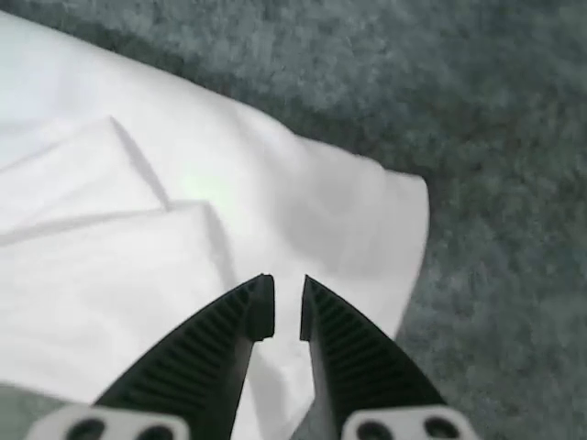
Checking: how far is pixel (456, 269) from pixel (256, 101)? (Unit: cm) Digits only.
9.4
Find the distance between pixel (92, 78) and the camera. (Unit: cm) Digits only.
13.7
How far is pixel (456, 269) from where the picture was taken? (Unit: cm) Digits only.
15.4
Measure how far pixel (506, 209) and pixel (554, 419) are from each other. (Unit: cm) Digits only.
9.8
